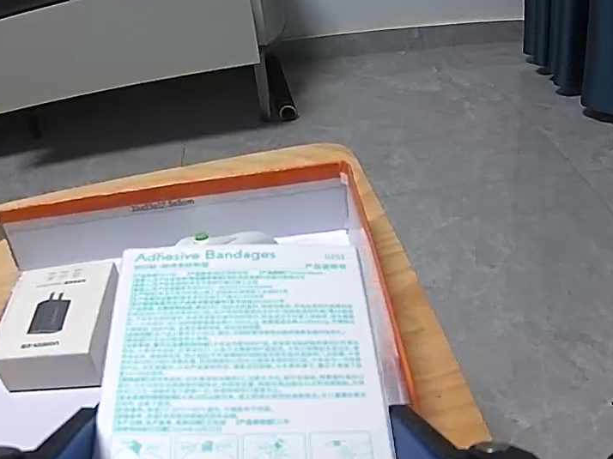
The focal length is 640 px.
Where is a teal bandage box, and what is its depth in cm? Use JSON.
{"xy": [245, 394], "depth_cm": 13.7}
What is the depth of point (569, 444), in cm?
66.6
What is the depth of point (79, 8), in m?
1.204
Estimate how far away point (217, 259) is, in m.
0.166
